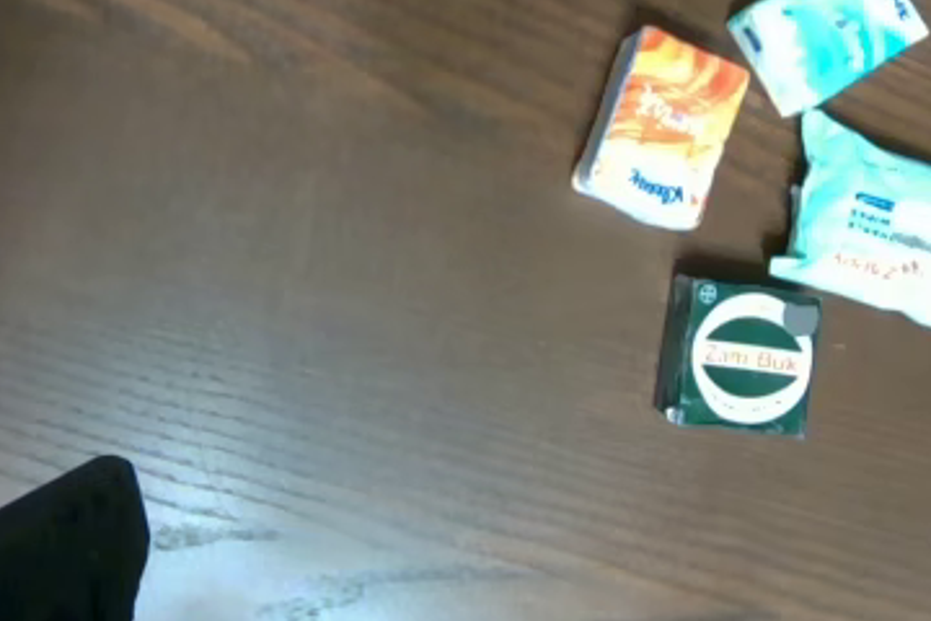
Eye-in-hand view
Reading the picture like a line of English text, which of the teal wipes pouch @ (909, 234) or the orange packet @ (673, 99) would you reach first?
The orange packet.

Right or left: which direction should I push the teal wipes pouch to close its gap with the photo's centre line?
Left.

